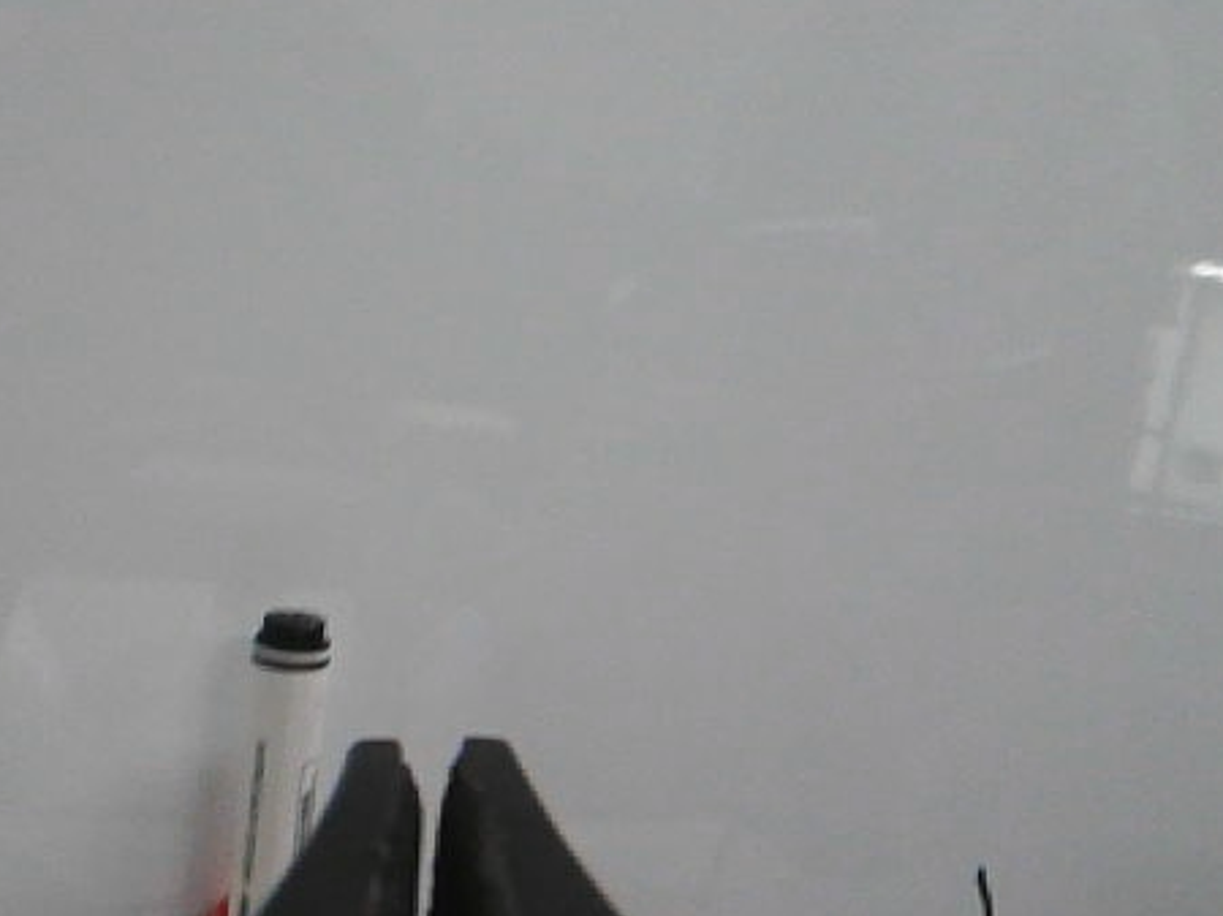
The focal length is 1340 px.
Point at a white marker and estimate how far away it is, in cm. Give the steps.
Pixel: (292, 650)
Endpoints: (249, 775), (316, 781)
Size in pixels = √((316 − 249)² + (781 − 775)²) = 67 px
True size ≈ 1.3 cm
Depth = focal length × true size / size in pixels = 1340 × 1.3 / 67 = 26.0 cm
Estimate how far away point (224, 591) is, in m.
0.27
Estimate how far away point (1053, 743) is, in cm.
36.1
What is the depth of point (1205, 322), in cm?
35.7
